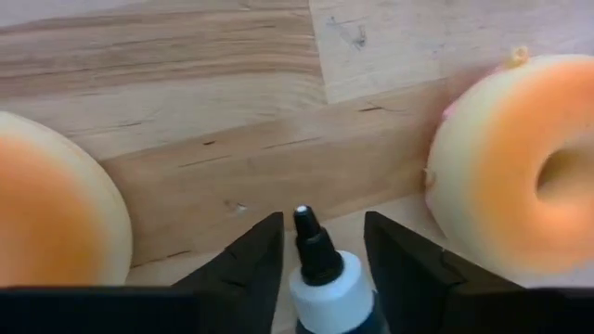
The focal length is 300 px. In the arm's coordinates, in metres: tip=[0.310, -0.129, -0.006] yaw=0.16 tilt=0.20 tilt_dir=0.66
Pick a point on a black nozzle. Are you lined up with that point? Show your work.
Black nozzle: at (319, 269)
Going straight down, the gripper lands at: (327, 221)
Offset right in the picture ≈ -0.007 m
Offset up in the picture ≈ -0.009 m
Picture right, in the arm's axes = (cos(yaw), sin(yaw)) = (cos(0.16), sin(0.16)) = (0.987, 0.159)
Picture up, in the arm's axes = (-sin(yaw), cos(yaw)) = (-0.159, 0.987)
Move = offset right * picture right + offset up * picture up = -0.007 * (0.987, 0.159) + (-0.009) * (-0.159, 0.987) = (-0.005, -0.010) m
Goal = tip + move = (0.310, -0.129) + (-0.005, -0.010) = (0.305, -0.139) m
Distance to move = sqrt((-0.005)^2 + (-0.010)^2) = 0.011 m
Lined up (within 0.02 m)? 0.011 < 0.02, so yes
